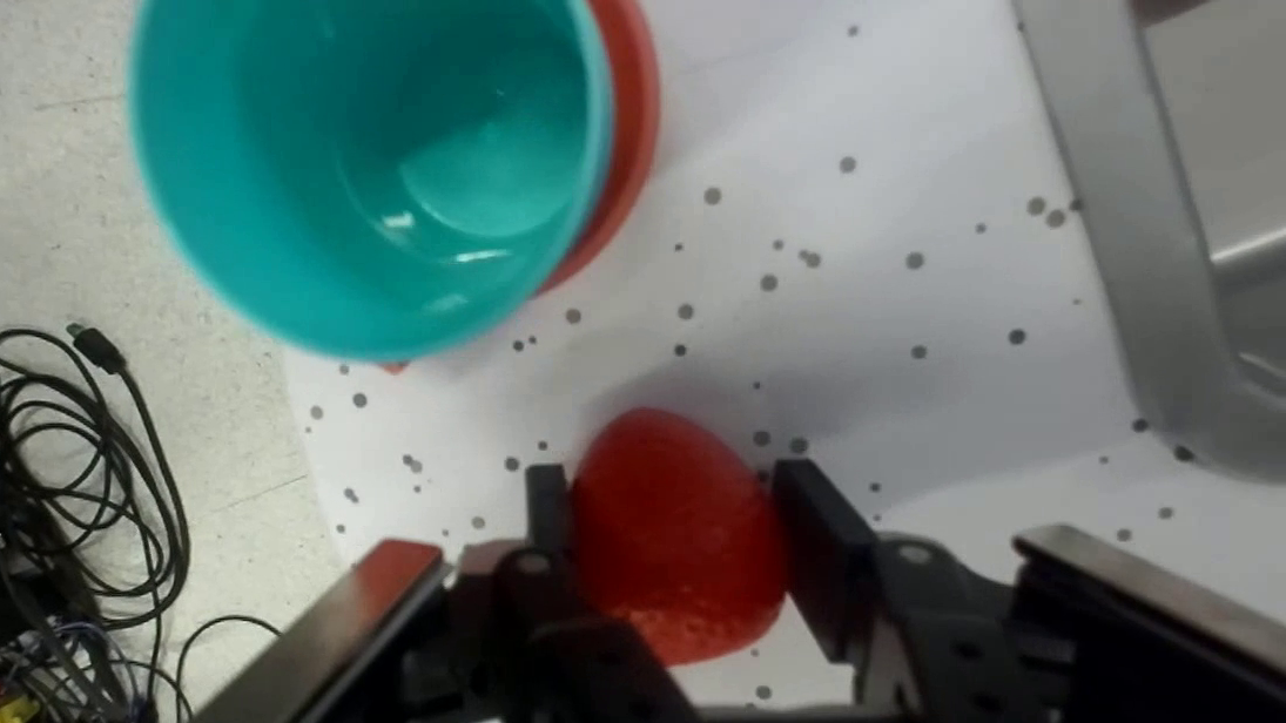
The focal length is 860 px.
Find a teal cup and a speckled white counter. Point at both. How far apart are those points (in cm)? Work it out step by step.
Teal cup: at (371, 177), depth ~ 14.1 cm
Speckled white counter: at (909, 306), depth ~ 15.9 cm
Gap in the image plane ~ 9.8 cm
Depth gap = 15.9 - 14.1 = 1.8 cm
Total distance = sqrt(gap in the image plane**2 + depth gap**2) = sqrt(9.8**2 + 1.8**2) = 10.0 cm
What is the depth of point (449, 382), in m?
0.18
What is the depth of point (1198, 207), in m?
0.20
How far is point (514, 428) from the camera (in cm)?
18.3
